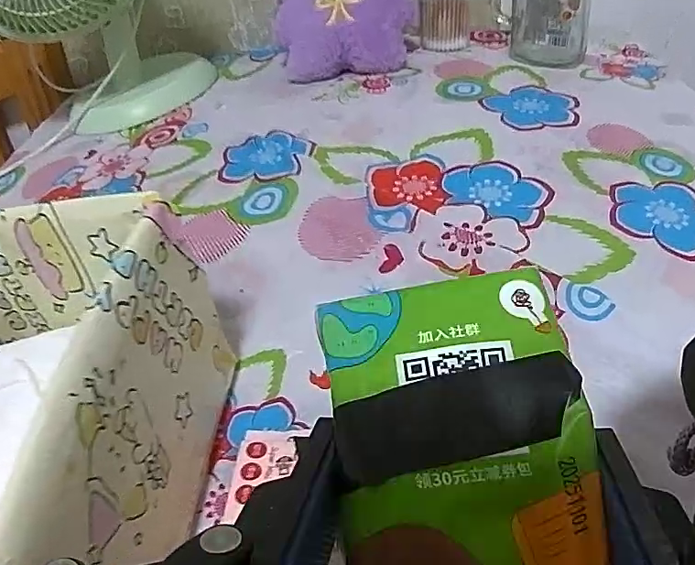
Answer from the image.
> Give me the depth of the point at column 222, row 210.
36.9 centimeters
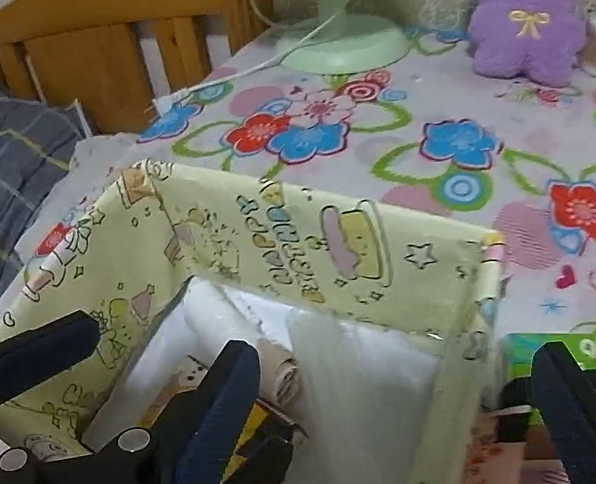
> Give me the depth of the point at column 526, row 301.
25.2 centimeters
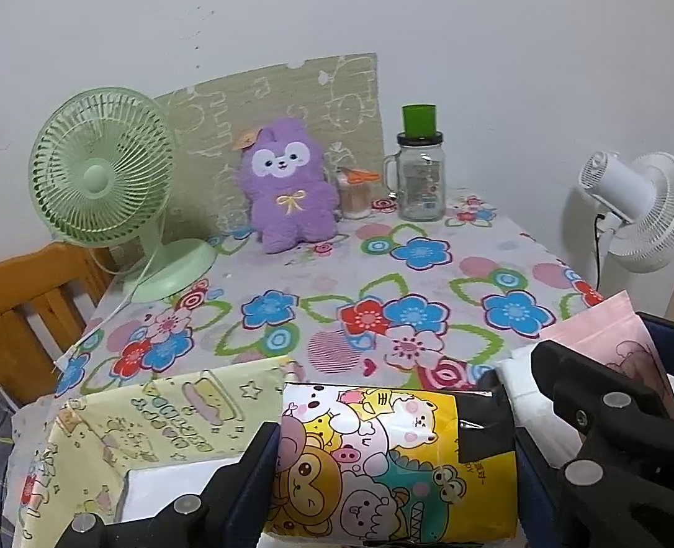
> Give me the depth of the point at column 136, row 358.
42.3 centimeters
